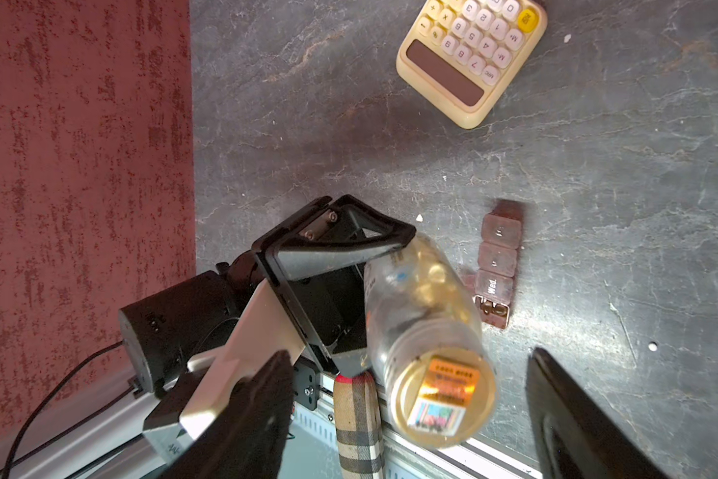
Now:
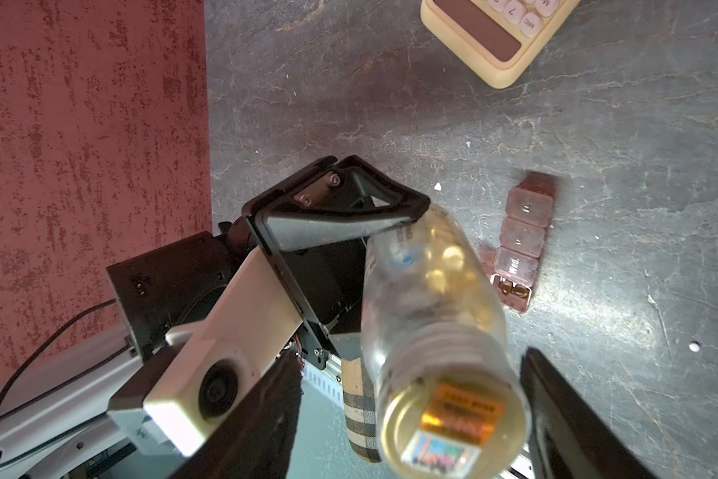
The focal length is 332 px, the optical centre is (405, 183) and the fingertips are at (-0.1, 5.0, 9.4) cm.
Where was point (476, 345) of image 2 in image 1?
[457, 330]
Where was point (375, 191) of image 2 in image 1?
[368, 224]
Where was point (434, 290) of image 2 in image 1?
[422, 301]
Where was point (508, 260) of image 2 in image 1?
[487, 281]
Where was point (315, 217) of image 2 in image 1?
[320, 249]
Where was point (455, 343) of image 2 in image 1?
[441, 330]
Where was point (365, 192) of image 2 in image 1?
[359, 225]
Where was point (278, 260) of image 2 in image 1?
[285, 289]
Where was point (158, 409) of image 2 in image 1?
[193, 421]
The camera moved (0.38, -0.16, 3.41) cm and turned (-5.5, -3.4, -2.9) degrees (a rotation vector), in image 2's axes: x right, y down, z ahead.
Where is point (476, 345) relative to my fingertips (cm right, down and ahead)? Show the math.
In image 1: (457, 330)
Lens distortion: small
Without the rotation = (457, 330) rotated by (5.5, 3.4, 2.9) degrees = (469, 297)
Shift in y = 297 - 345 = -48 px
Pixels from centre = 297 - 183 = 114 px
Depth = (focal length · move down - pixels from centre · move ahead) / shift = (332 · (-0.16) - 114 · 3.41) / (-48) = (-53.12 - 388.74) / (-48) = -441.86 / (-48) = 9.2 cm
Right of the camera ≈ 2.0 cm
Down from the camera ≈ 4.2 cm
Offset = (right, down, depth) - fingertips = (2.0, 4.2, 9.2) - (-0.1, 5.0, 9.4) = (2.1, -0.8, -0.2) cm
Between the fingers? maybe
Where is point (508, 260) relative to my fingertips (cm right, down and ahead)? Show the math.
In image 1: (487, 281)
Lens distortion: small
Without the rotation = (487, 281) rotated by (5.5, 3.4, 2.9) degrees = (502, 253)
Shift in y = 253 - 260 = -7 px, too small to triangulate
Depth ≈ 32.5 cm
Right of the camera ≈ 10.1 cm
Down from the camera ≈ 7.1 cm
Offset = (right, down, depth) - fingertips = (10.1, 7.1, 32.5) - (-0.1, 5.0, 9.4) = (10.2, 2.1, 23.1) cm
Between the fingers? no
